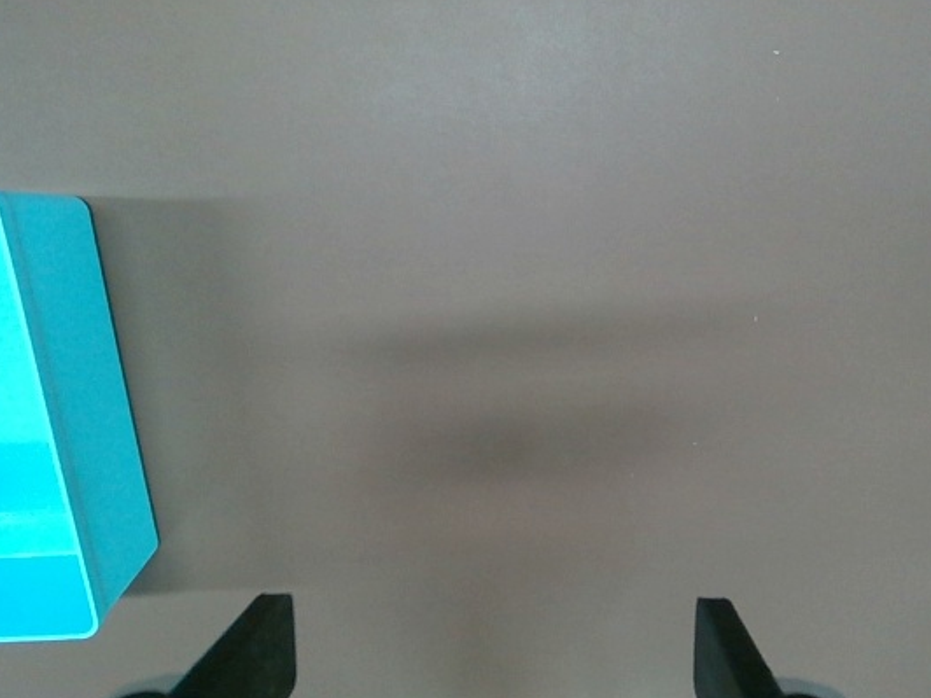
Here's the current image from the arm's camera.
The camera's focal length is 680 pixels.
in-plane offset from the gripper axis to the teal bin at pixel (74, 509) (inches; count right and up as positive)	(-12.3, -2.9)
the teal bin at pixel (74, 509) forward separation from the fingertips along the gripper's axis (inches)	11.6
